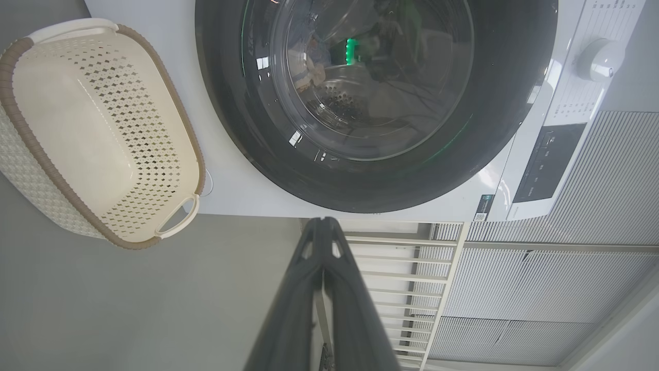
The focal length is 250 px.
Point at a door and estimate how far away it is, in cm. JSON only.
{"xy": [494, 129], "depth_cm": 34.9}
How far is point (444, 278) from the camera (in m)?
1.881
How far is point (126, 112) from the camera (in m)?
0.430
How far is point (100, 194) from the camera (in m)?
0.420
